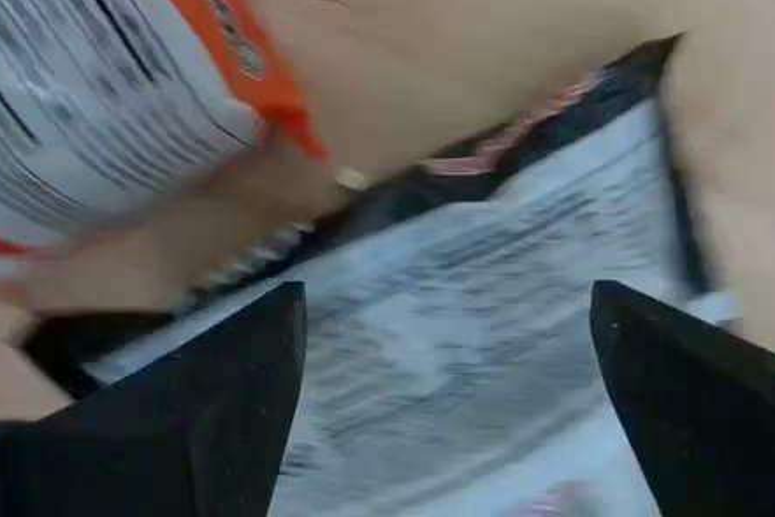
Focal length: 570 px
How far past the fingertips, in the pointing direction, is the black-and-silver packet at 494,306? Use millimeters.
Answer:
25 millimeters
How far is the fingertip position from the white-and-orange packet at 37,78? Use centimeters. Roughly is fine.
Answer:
8 centimeters
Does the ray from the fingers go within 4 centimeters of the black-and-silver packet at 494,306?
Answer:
Yes
